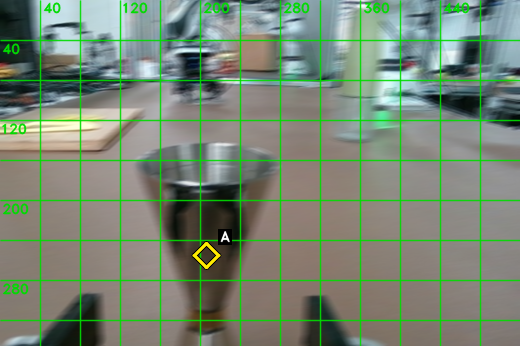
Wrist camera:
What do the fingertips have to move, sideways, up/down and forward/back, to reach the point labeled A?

I'd say 0.1 inches to the right, 1.4 inches up and 1.6 inches back.

